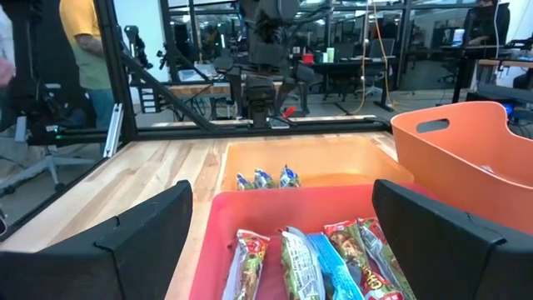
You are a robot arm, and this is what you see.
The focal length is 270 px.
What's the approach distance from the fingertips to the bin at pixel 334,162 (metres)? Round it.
0.39 metres
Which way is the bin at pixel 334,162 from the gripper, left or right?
Right
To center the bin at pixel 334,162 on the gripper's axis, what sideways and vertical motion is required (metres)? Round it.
Right: 0.12 metres and down: 0.15 metres
